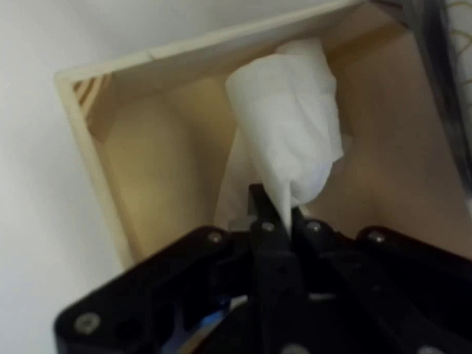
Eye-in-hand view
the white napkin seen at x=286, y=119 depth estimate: 14.1 centimetres
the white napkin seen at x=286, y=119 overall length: 5.6 centimetres
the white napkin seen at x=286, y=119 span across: 3.7 centimetres
